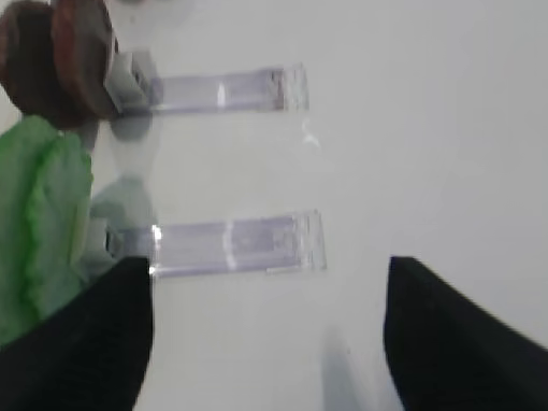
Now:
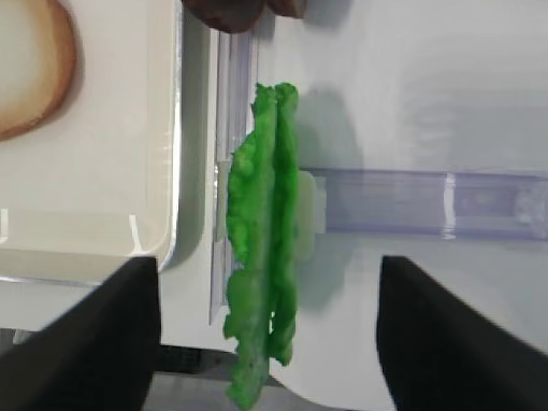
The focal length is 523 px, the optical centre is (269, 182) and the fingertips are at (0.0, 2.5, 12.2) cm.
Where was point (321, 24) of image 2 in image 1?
[129, 137]
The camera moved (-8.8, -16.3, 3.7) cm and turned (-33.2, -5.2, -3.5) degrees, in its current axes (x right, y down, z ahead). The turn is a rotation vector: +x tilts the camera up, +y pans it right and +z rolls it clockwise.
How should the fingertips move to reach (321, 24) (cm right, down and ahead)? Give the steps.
Same point in image 1: (129, 137)
Lens distortion: small
Corrected for the turn = (129, 137) rotated by (33.2, 5.2, 3.5) degrees = (165, -233)
Shift in y = -233 - 24 = -257 px
Pixels from centre = -233 - 182 = -415 px
Depth = (focal length × move down - pixels from centre × move ahead) / shift = (523 × (-16.3) - (-415) × 3.7) / (-257) = (-8524.9 - (-1535.5)) / (-257) = -6989.4 / (-257) = 27.2 cm
Right of the camera = (x - centre x) × depth / focal length = (321 - 269) × 27.2 / 523 = 2.7 cm
Down from the camera = (y - centre y) × depth / focal length = (24 - 182) × 27.2 / 523 = -8.2 cm
Offset = (right, down, depth) - fingertips = (2.7, -8.2, 27.2) - (0.0, 2.5, 12.2) = (2.7, -10.7, 15.0) cm
Is that point where the fingertips would close? no
